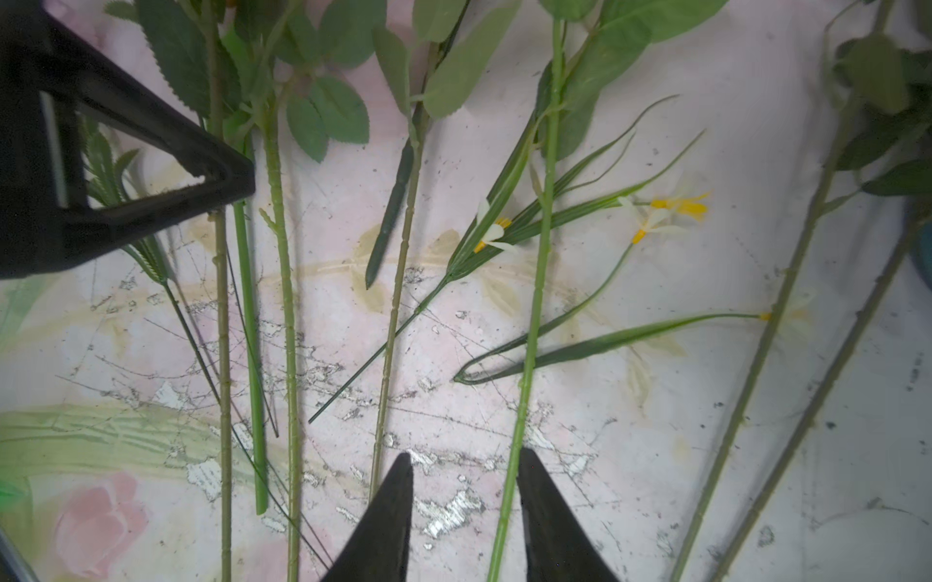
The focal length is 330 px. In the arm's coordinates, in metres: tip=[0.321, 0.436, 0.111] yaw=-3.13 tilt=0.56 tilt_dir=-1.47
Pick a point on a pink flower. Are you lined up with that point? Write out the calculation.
Pink flower: at (102, 520)
Going straight down, the gripper lands at: (472, 397)
Offset right in the image ≈ -0.230 m
Offset up in the image ≈ -0.076 m
Image right, in the arm's axes = (cos(yaw), sin(yaw)) = (cos(-3.13), sin(-3.13)) = (-1.000, -0.012)
Image up, in the arm's axes = (-sin(yaw), cos(yaw)) = (0.012, -1.000)
Move = offset right × image right + offset up × image up = -0.230 × (-1.000, -0.012) + (-0.076) × (0.012, -1.000) = (0.229, 0.079) m
Goal = tip + move = (0.321, 0.436) + (0.229, 0.079) = (0.550, 0.515) m
Length of the move = √(0.229² + 0.079²) = 0.242 m
Lined up (within 0.02 m)? 0.242 ≥ 0.02, so no
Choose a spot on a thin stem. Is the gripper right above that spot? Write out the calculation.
Thin stem: at (558, 29)
Going straight down, the gripper lands at: (472, 397)
Offset right in the image ≈ 0.043 m
Offset up in the image ≈ 0.175 m
Image right, in the arm's axes = (cos(yaw), sin(yaw)) = (cos(-3.13), sin(-3.13)) = (-1.000, -0.012)
Image up, in the arm's axes = (-sin(yaw), cos(yaw)) = (0.012, -1.000)
Move = offset right × image right + offset up × image up = 0.043 × (-1.000, -0.012) + 0.175 × (0.012, -1.000) = (-0.041, -0.176) m
Goal = tip + move = (0.321, 0.436) + (-0.041, -0.176) = (0.280, 0.260) m
Length of the move = √((-0.041)² + (-0.176)²) = 0.181 m
Lined up (within 0.02 m)? 0.181 ≥ 0.02, so no
